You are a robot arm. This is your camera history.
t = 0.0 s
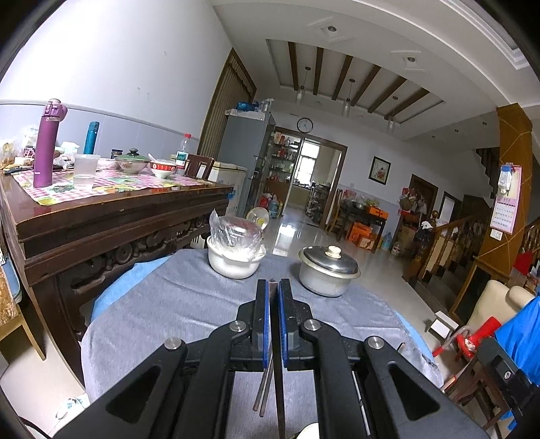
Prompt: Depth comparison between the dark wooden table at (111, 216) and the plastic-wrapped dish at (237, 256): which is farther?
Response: The plastic-wrapped dish.

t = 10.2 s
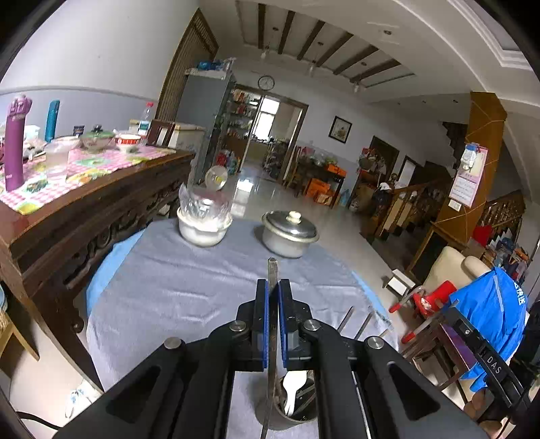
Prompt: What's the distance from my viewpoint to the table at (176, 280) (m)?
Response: 0.464 m.

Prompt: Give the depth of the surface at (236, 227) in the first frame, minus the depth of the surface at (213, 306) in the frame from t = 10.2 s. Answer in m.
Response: 0.125 m.

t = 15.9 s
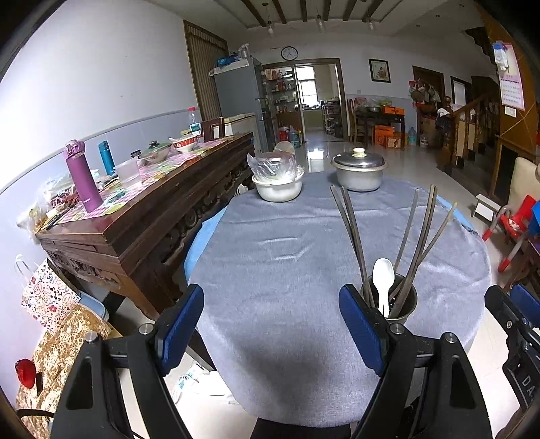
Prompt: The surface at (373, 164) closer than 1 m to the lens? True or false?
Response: True.

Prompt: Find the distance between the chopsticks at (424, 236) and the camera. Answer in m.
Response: 0.207 m.

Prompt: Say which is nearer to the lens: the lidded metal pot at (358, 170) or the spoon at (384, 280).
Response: The spoon.

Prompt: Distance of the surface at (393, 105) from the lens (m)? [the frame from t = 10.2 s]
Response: 3.584 m.

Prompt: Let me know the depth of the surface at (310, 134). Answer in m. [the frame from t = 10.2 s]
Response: 4.404 m.

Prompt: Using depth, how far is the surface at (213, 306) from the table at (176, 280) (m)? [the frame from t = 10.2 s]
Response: 0.115 m.

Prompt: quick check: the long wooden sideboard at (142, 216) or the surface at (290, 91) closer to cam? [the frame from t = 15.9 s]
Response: The long wooden sideboard at (142, 216).

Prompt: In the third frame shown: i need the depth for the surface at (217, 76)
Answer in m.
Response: 2.425 m.

